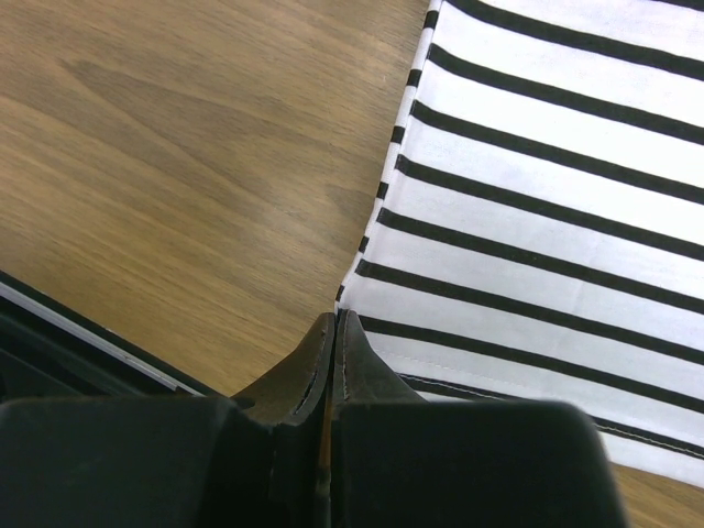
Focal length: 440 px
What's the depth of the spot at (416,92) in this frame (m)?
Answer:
0.158 m
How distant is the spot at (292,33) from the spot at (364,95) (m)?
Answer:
0.035 m
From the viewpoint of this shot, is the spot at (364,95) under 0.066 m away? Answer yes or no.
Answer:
no
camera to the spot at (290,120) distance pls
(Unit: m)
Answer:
0.170 m
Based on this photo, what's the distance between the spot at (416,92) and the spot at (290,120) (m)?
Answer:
0.049 m
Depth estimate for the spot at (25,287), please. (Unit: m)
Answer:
0.211 m
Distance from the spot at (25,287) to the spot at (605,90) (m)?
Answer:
0.265 m
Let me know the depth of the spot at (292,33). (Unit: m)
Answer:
0.161 m
